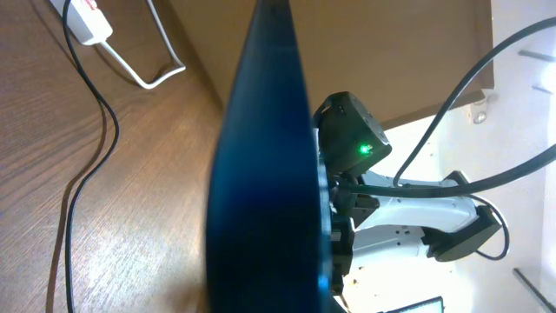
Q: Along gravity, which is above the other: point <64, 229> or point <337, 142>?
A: point <337, 142>
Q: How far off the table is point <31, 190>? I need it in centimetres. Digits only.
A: 0
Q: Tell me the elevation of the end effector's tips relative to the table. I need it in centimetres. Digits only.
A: 24
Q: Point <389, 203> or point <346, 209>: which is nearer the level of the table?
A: point <346, 209>
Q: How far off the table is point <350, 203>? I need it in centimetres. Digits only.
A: 27
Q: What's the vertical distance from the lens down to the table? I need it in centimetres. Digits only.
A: 27
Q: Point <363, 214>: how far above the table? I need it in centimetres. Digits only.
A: 28
